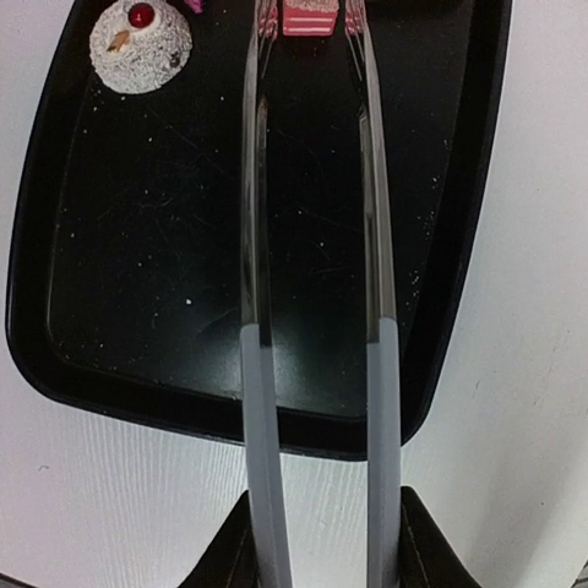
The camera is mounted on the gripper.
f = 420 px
Say the move that gets the fingers lined up with the white cake. Report lengths in millimetres.
Answer: left: 94; up: 116
How far are you from the black tray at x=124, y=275? Measure from the fingertips. Report lengths in millimetres.
Answer: 176
Along the gripper's pointing direction, how far is the fingertip plane from the white cake? Report lengths in millimetres.
Answer: 144
